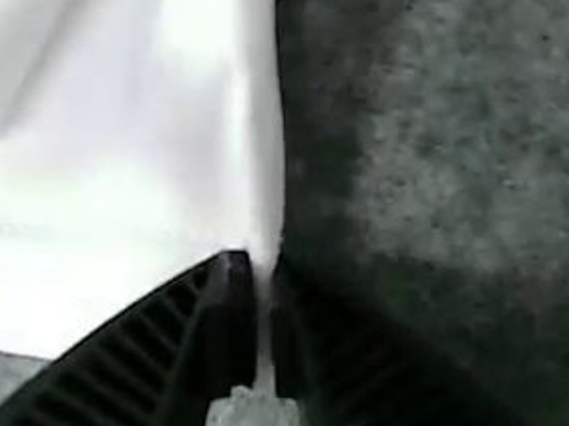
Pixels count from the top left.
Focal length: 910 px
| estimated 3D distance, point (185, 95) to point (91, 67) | 20 mm. |
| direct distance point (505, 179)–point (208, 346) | 49 mm. |
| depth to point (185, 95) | 144 mm. |
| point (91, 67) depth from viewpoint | 153 mm. |
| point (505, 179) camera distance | 134 mm. |
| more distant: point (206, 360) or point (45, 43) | Point (45, 43). |
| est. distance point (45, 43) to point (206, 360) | 67 mm. |
